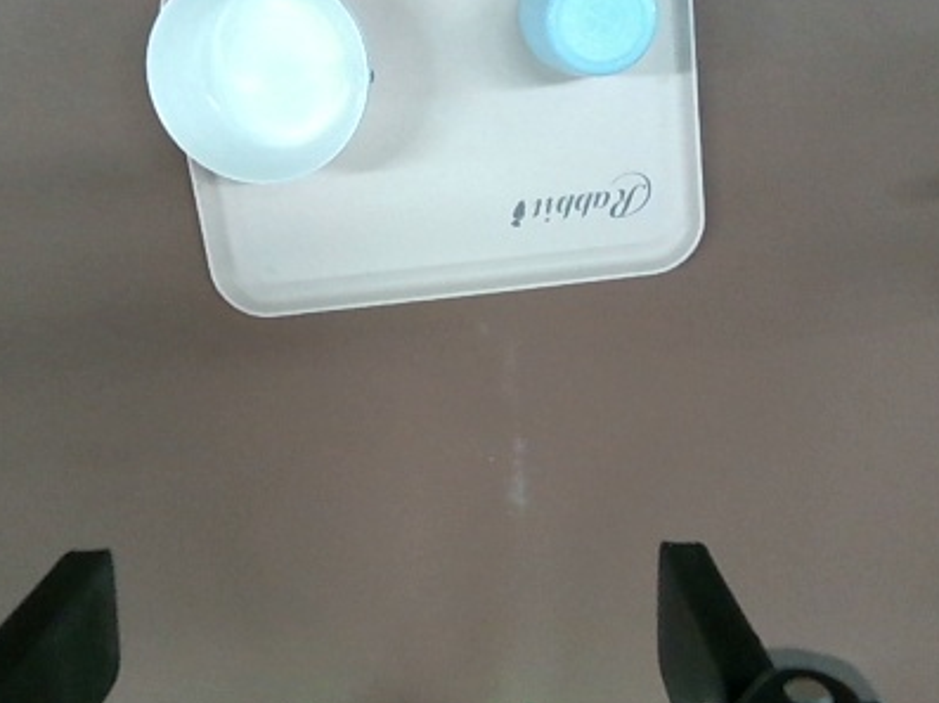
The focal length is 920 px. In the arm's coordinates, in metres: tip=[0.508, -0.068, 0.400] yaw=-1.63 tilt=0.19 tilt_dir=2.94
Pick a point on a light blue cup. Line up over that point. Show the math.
Light blue cup: pixel (587, 10)
Going straight down, the gripper lands at: (450, 134)
Offset right in the picture ≈ 0.071 m
Offset up in the picture ≈ 0.077 m
Picture right, in the arm's axes = (cos(yaw), sin(yaw)) = (cos(-1.63), sin(-1.63)) = (-0.059, -0.998)
Picture up, in the arm's axes = (-sin(yaw), cos(yaw)) = (0.998, -0.059)
Move = offset right * picture right + offset up * picture up = 0.071 * (-0.059, -0.998) + 0.077 * (0.998, -0.059) = (0.073, -0.075) m
Target = tip + move = (0.508, -0.068) + (0.073, -0.075) = (0.581, -0.143) m
Length of the move = sqrt(0.073^2 + (-0.075)^2) = 0.105 m
Already lined up (within 0.02 m)? 0.105 >= 0.02, so no
